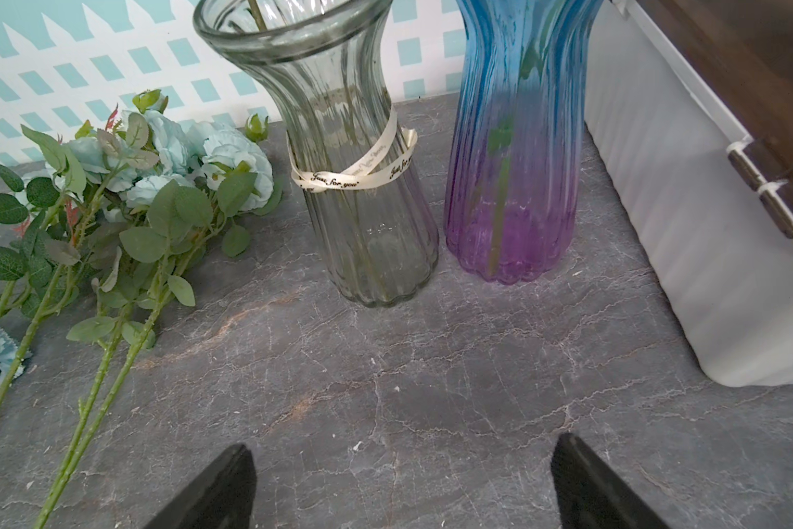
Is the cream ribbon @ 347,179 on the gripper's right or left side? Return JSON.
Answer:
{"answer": "left"}
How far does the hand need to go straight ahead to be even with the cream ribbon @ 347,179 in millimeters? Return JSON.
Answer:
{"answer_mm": 146}
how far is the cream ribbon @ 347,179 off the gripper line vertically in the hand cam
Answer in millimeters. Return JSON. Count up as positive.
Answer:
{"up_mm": 41}
